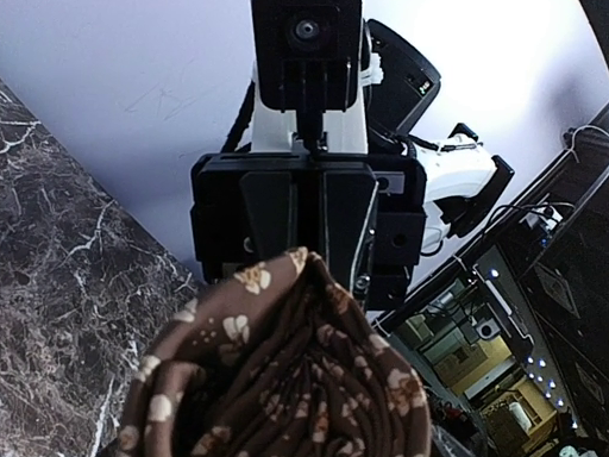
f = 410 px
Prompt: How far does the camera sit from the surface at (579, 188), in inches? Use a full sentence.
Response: Seen from the camera, the surface at (579, 188) lies at a depth of 28.1 in.

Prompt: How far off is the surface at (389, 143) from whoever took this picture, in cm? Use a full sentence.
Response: The camera is separated from the surface at (389, 143) by 24.6 cm.

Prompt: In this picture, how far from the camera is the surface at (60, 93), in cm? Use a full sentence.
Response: The range from the camera to the surface at (60, 93) is 57.4 cm.

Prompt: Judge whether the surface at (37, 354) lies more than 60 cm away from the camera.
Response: no

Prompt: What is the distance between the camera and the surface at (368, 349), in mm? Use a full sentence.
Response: The range from the camera to the surface at (368, 349) is 83 mm.

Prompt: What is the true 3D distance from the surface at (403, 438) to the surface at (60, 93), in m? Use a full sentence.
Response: Going straight from the surface at (403, 438) to the surface at (60, 93) covers 0.716 m.

